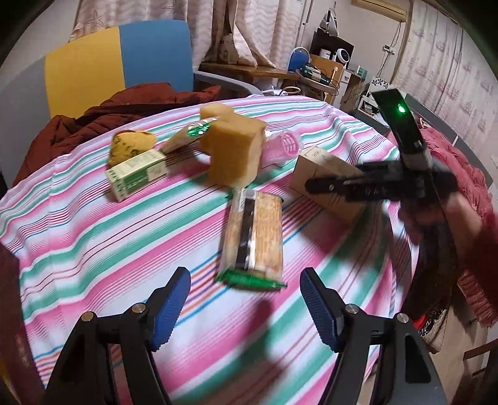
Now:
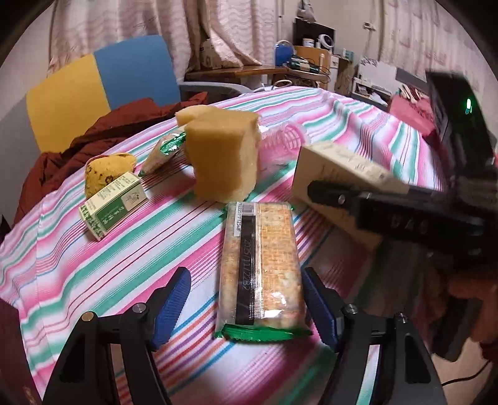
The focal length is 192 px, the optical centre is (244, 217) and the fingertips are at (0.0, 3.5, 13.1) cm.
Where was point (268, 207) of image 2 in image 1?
[264, 196]
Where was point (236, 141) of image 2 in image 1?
[247, 141]
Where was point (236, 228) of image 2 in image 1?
[240, 206]
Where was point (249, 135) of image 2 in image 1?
[258, 138]
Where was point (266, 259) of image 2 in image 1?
[260, 230]
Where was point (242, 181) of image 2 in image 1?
[247, 172]
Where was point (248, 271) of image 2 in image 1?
[246, 236]
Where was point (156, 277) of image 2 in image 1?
[171, 234]
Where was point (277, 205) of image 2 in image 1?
[272, 195]
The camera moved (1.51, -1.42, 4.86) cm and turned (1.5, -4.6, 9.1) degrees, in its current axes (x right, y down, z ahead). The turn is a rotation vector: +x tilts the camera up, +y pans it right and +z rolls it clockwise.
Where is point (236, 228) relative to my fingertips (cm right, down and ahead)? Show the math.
In image 1: (240, 206)
Lens distortion: small
With the camera's turn undone = (240, 206) rotated by (-1.5, 4.6, -9.1) degrees = (254, 211)
Parallax in x = 254 − 236 = 18 px
Pixels from centre = 254 − 244 = 10 px
Depth = (focal length × move right − pixels from centre × move ahead) ÷ parallax = (192 × 1.51 − 10 × 4.86) ÷ 18 = (289.92 − 48.6) ÷ 18 = 241.32 ÷ 18 = 13.4 cm
Right of the camera = (x − centre x) × depth ÷ focal length = (236 − 244) × 13.4 ÷ 192 = -0.6 cm
Down from the camera = (y − centre y) × depth ÷ focal length = (228 − 217) × 13.4 ÷ 192 = 0.8 cm
From the fingertips = (right, down, depth) − fingertips = (-0.6, 0.8, 13.4) − (0.0, 3.5, 13.1) = (-0.6, -2.7, 0.3) cm
Would the fingertips close on that exact spot? no
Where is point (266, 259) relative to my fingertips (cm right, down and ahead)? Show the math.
In image 1: (260, 230)
Lens distortion: small
With the camera's turn undone = (260, 230) rotated by (-1.5, 4.6, -9.1) degrees = (278, 231)
Parallax in y = 231 − 259 = -28 px
Pixels from centre = 231 − 217 = 14 px
Depth = (focal length × move down − pixels from centre × move ahead) ÷ parallax = (192 × (-1.42) − 14 × 4.86) ÷ (-28) = (-272.64 − 68.04) ÷ (-28) = -340.68 ÷ (-28) = 12.2 cm
Right of the camera = (x − centre x) × depth ÷ focal length = (266 − 244) × 12.2 ÷ 192 = 1.4 cm
Down from the camera = (y − centre y) × depth ÷ focal length = (259 − 217) × 12.2 ÷ 192 = 2.7 cm
From the fingertips = (right, down, depth) − fingertips = (1.4, 2.7, 12.2) − (0.0, 3.5, 13.1) = (1.4, -0.8, -0.9) cm
Would the fingertips close on that exact spot? yes
